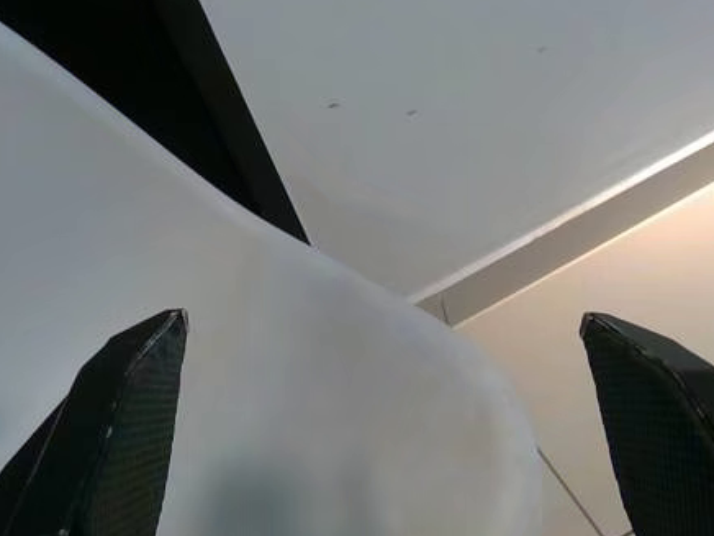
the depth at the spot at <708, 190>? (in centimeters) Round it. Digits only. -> 100
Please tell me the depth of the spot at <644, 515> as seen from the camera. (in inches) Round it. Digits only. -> 4
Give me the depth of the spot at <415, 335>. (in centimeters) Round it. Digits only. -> 45
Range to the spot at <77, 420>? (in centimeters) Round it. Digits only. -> 8
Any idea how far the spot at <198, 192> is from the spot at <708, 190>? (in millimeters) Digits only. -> 806
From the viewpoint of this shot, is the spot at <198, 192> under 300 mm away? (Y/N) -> N
